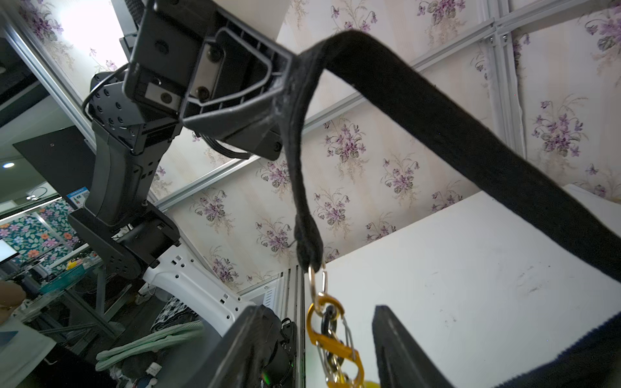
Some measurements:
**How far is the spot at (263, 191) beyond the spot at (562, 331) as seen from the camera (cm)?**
About 34.9 centimetres

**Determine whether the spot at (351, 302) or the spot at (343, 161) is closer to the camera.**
The spot at (351, 302)

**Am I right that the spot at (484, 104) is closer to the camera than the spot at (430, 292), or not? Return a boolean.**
False

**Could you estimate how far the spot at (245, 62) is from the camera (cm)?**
About 11.7 centimetres

